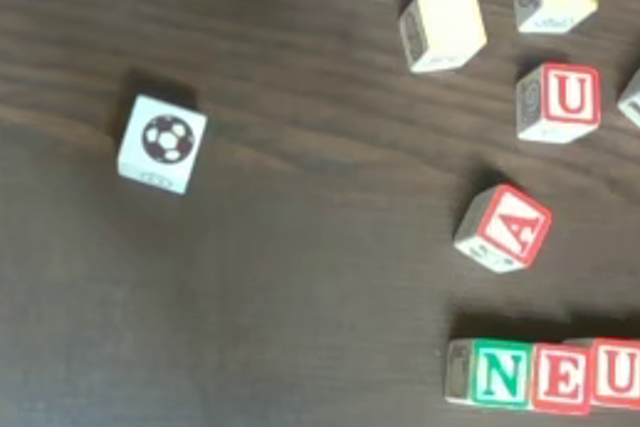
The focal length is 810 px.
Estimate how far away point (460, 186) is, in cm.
39.9
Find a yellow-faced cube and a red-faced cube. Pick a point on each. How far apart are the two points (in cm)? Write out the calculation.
Yellow-faced cube: at (441, 23), depth ≈ 37.5 cm
Red-faced cube: at (562, 87), depth ≈ 38.7 cm
Difference in the image plane ≈ 6.6 cm
Depth difference = 38.7 - 37.5 = 1.2 cm
Straight-line distance = sqrt(difference in the image plane^2 + depth difference^2) = sqrt(6.6^2 + 1.2^2) = 6.7 cm
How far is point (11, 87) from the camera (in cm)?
35.2
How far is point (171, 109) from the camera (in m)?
0.338
